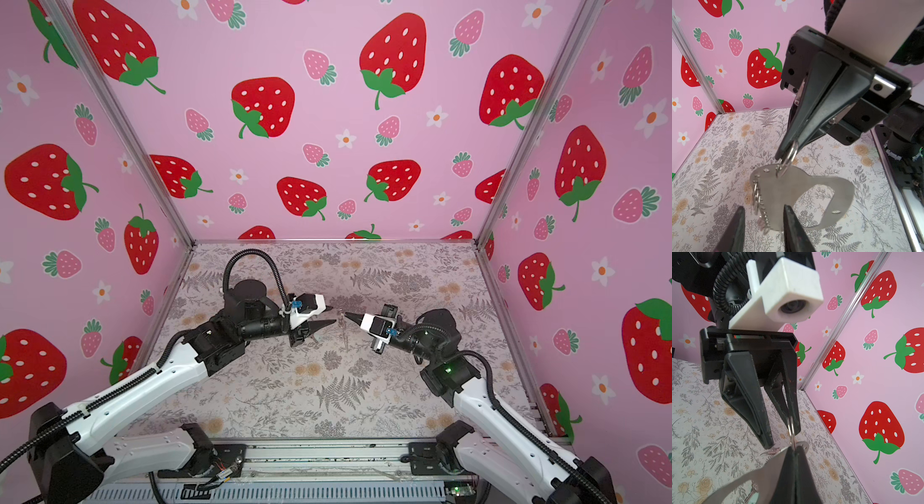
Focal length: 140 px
true distance the spot at pixel [714, 177] to the tabletop at [722, 174] (cm): 3.0
excess range of the tabletop at [722, 174] relative to the spot at pixel [835, 133] (cm): 29.4
the spot at pixel [678, 233] → the spot at pixel [681, 30] length (cm): 73.3
Euclidean the spot at pixel [835, 133]–the spot at pixel [886, 56] (cm): 7.0
proximity winner the spot at pixel [747, 195] vs the spot at pixel [886, 56]: spot at pixel [886, 56]
